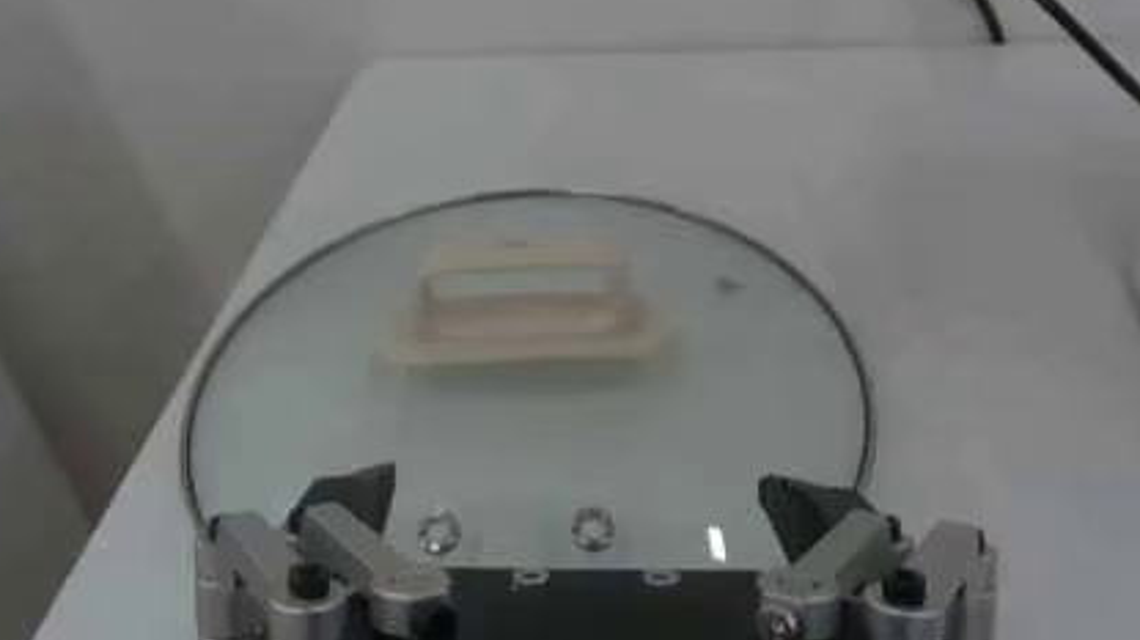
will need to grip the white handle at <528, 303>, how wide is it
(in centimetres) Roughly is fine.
I'd put it at 5 cm.
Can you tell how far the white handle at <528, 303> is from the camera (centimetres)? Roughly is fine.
The depth is 36 cm.
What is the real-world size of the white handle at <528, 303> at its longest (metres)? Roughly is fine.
I'd put the white handle at <528, 303> at 0.09 m.
